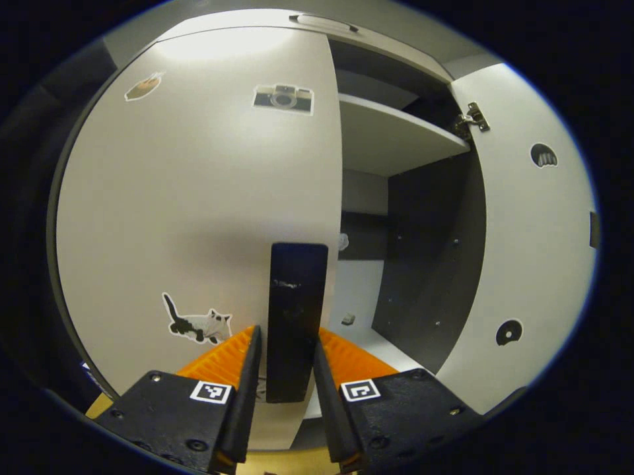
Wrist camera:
what depth is the point at <251, 179> at
In cm, please.
=> 12
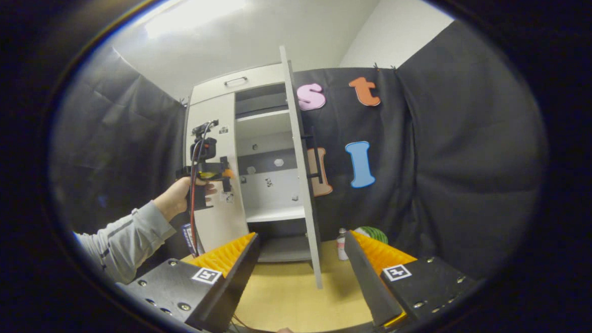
what depth is the point at <233, 128> at
In cm, please.
=> 60
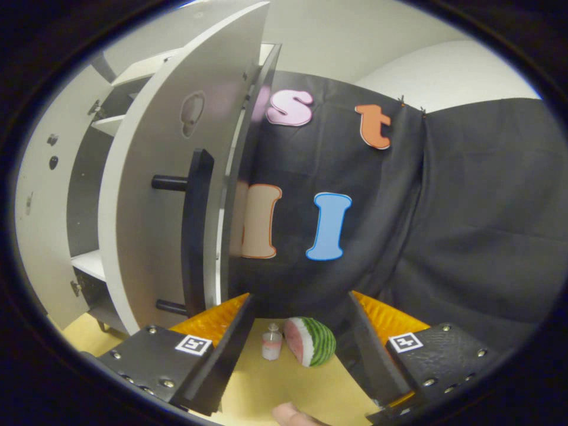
what depth is the point at <245, 212> at
In cm, please.
=> 68
